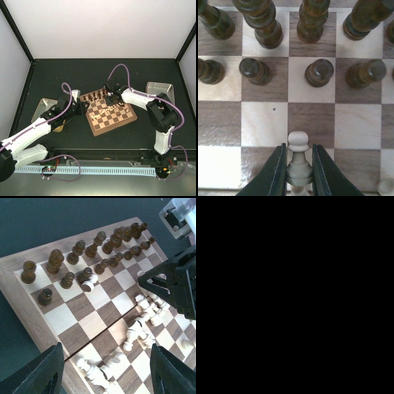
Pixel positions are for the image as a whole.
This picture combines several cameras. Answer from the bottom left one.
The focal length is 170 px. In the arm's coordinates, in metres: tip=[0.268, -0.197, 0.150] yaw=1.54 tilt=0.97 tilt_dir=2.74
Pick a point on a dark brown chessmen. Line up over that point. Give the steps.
Dark brown chessmen: at (56, 261)
Spot straight below the gripper: (59, 363)
Gap right in the picture ≈ -0.025 m
Gap up in the picture ≈ 0.110 m
Picture right, in the arm's axes = (cos(yaw), sin(yaw)) = (cos(1.54), sin(1.54)) = (0.031, 1.000)
Picture up, in the arm's axes = (-sin(yaw), cos(yaw)) = (-1.000, 0.031)
Move = gap right × picture right + gap up × picture up = -0.025 × (0.031, 1.000) + 0.110 × (-1.000, 0.031) = (-0.111, -0.022) m
New position = tip + move = (0.268, -0.197) + (-0.111, -0.022) = (0.157, -0.219) m
Length of the move = √((-0.111)² + (-0.022)²) = 0.113 m
Lined up before the move (within 0.02 m)? 0.113 ≥ 0.02, so no
